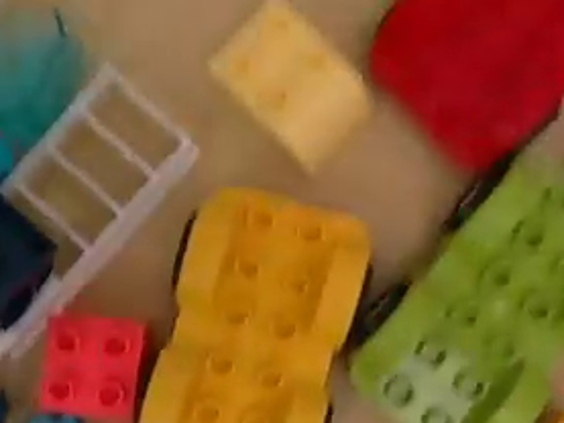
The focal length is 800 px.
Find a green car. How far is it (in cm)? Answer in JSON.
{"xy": [495, 306], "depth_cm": 25.4}
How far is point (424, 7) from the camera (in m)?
0.250
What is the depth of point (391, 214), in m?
0.277
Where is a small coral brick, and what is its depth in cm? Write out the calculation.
Location: (92, 371)
Edges: (42, 358), (141, 375)
Span in the image = √((141 - 42)² + (375 - 358)²) = 100 px
True span ≈ 3.3 cm
Distance from the camera = focal length · true span / span in the image = 800 · 3.3 / 100 = 26.4 cm
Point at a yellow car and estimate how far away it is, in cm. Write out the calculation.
Location: (263, 277)
Edges: (174, 324), (331, 367)
Span in the image = √((331 - 174)² + (367 - 324)²) = 163 px
True span ≈ 5.2 cm
Distance from the camera = focal length · true span / span in the image = 800 · 5.2 / 163 = 25.5 cm
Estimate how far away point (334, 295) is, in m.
0.249
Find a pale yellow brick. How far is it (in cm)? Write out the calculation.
Location: (288, 82)
Edges: (241, 30), (349, 138)
Span in the image = √((349 - 241)² + (138 - 30)²) = 153 px
True span ≈ 5.1 cm
Distance from the camera = focal length · true span / span in the image = 800 · 5.1 / 153 = 26.7 cm
